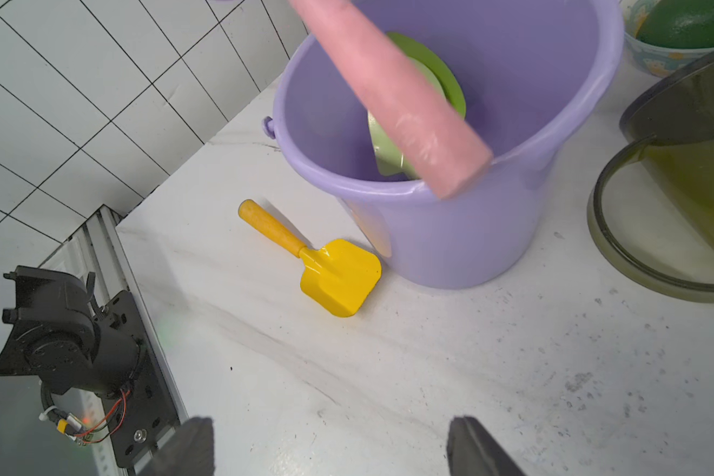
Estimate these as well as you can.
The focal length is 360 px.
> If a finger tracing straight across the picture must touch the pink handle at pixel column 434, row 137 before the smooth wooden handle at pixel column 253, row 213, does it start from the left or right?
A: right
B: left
A: right
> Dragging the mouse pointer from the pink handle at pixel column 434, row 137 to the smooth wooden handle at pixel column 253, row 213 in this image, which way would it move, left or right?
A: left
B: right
A: left
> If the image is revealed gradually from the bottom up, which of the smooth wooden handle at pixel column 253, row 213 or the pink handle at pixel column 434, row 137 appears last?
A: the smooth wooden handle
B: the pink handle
B: the pink handle
